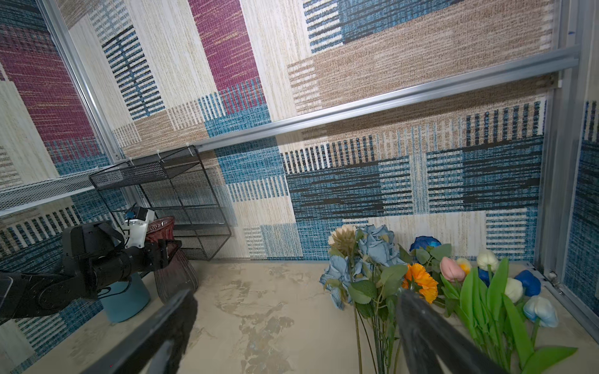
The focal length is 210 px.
1. camera distance: the spot at <47, 150> less than the spot at <285, 327>? (yes/no)
No.
2. How far back is the spot at <46, 322> relative to the spot at <471, 41>, as seen by the camera? In millimetres, please. A rough figure will do. Say it as you would aloud.
Two hundred six millimetres.
3. Camera-to-spot at <410, 236> range? In millimetres, please. A rough figure will do. Say it as you would aloud.
Five hundred forty-seven millimetres.
